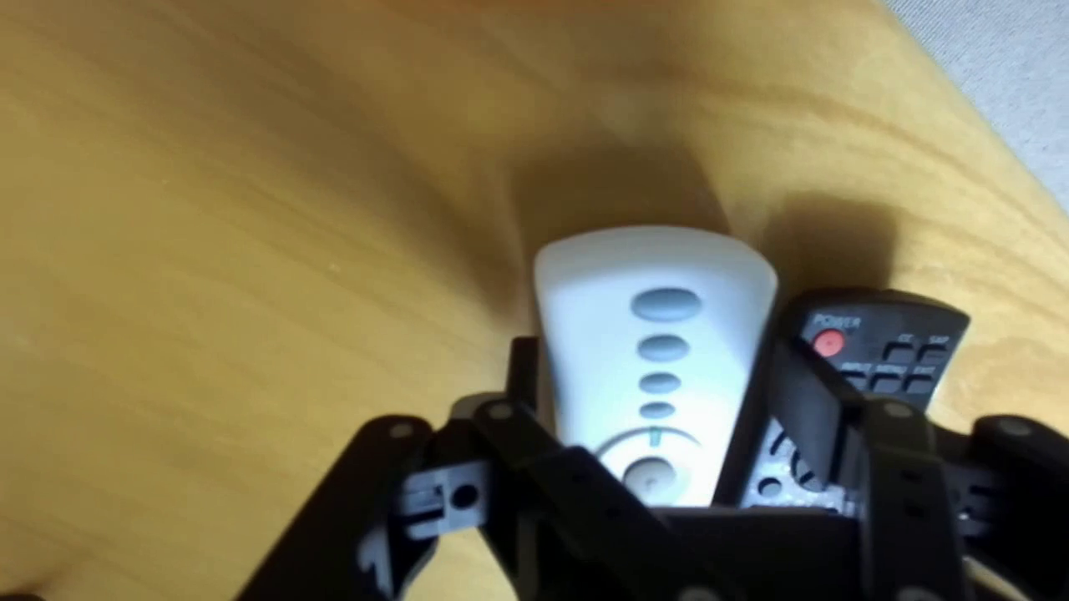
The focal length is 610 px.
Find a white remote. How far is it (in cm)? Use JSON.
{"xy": [655, 293], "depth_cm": 14.2}
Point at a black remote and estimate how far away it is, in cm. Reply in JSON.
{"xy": [885, 335], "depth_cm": 16.2}
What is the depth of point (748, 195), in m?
0.168
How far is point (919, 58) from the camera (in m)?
0.158
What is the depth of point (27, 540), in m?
0.194
